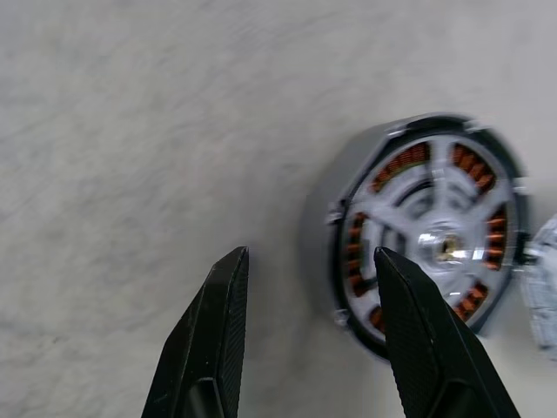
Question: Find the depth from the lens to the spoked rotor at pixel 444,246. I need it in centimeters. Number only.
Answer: 10

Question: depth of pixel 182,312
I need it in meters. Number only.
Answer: 0.10

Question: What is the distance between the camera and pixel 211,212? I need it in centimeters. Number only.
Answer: 10

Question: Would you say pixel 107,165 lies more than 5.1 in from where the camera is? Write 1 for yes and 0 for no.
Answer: 0

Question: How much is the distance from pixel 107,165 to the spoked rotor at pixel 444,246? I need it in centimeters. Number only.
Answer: 10

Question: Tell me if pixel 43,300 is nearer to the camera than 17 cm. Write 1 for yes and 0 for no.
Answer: 1

